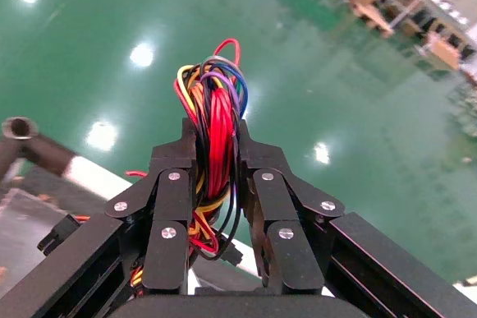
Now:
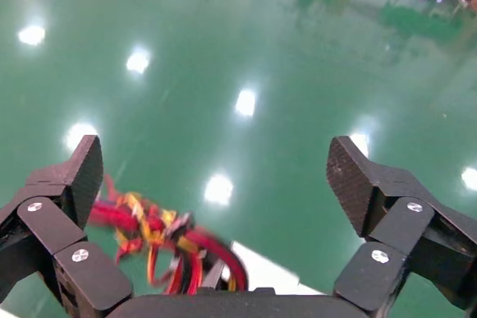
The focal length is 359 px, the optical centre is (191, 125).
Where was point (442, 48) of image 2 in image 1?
[322, 35]
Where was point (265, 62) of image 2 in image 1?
[166, 13]
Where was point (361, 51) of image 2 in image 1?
[257, 23]
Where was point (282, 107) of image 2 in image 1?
[176, 60]
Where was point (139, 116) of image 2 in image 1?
[22, 42]
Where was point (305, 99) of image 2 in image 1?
[199, 56]
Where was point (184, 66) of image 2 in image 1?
[80, 0]
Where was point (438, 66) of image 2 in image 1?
[316, 50]
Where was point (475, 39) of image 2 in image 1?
[347, 34]
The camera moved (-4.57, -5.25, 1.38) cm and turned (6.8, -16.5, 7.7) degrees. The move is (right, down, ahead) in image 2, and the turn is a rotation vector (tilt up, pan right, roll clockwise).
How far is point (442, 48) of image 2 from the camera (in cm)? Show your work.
In image 1: (322, 35)
Lens distortion: small
Corrected for the turn = (322, 35) rotated by (-6.8, 16.5, -7.7) degrees = (438, 42)
Shift in y = 42 − 48 = -6 px, too small to triangulate
Depth ≈ 339.1 cm
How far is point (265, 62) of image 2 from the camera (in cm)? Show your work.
In image 1: (166, 13)
Lens distortion: small
Corrected for the turn = (166, 13) rotated by (-6.8, 16.5, -7.7) degrees = (258, 54)
Shift in y = 54 − 62 = -8 px, too small to triangulate
Depth ≈ 246.9 cm
